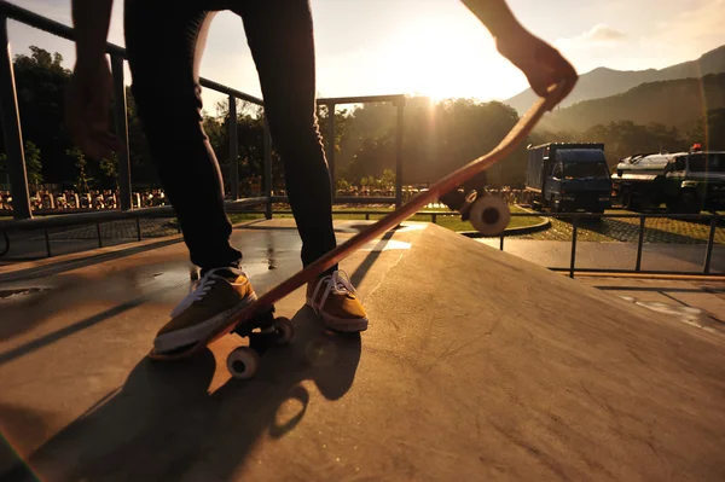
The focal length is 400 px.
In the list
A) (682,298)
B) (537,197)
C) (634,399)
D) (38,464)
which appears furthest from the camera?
(537,197)

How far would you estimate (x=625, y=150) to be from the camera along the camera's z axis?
72.7m

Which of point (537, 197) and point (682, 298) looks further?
point (537, 197)

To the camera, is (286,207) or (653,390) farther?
(286,207)

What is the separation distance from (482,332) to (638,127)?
93961mm

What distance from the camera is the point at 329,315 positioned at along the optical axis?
138 cm

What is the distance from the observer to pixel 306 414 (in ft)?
3.23

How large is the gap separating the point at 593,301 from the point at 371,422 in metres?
2.15

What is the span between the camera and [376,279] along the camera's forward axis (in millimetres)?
2070

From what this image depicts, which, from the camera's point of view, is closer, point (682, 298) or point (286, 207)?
point (682, 298)

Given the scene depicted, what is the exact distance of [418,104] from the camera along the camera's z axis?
6162cm

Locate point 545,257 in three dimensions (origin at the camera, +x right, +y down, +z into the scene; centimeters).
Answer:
(403, 37, 890)

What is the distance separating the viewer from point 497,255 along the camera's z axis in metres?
3.66

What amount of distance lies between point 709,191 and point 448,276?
17980 mm

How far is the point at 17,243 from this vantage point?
1224 centimetres

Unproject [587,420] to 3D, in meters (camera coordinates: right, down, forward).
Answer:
(0.61, 0.49, 1.09)

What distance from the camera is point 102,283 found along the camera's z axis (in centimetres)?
200

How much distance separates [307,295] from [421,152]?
54.3 m

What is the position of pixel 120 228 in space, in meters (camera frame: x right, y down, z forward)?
(-9.13, -0.46, 15.23)

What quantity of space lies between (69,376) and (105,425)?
0.97 feet

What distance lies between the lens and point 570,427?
1055 mm

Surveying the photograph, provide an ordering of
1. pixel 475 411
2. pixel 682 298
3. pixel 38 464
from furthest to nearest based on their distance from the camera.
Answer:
pixel 682 298, pixel 475 411, pixel 38 464

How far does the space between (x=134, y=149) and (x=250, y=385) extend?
44.2 m
